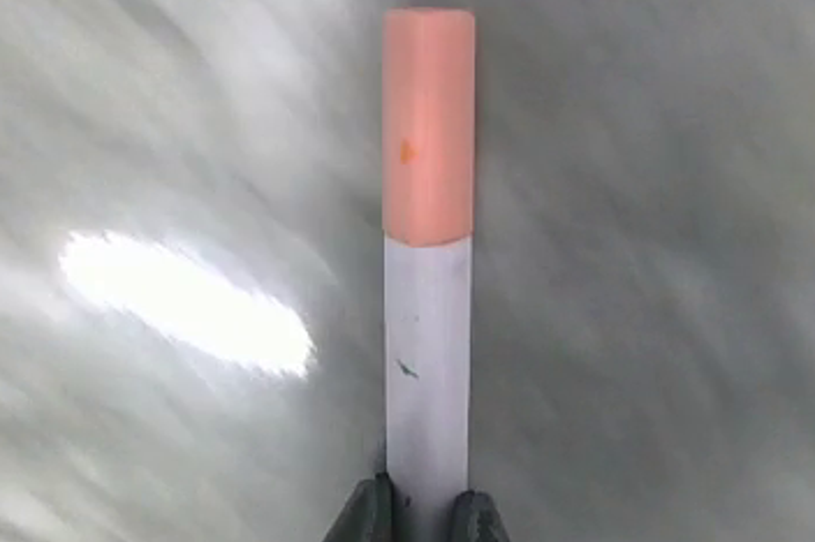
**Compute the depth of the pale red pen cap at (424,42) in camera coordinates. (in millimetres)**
111 millimetres

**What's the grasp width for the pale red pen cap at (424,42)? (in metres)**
0.012 metres

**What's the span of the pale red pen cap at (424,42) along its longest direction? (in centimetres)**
2.9 centimetres

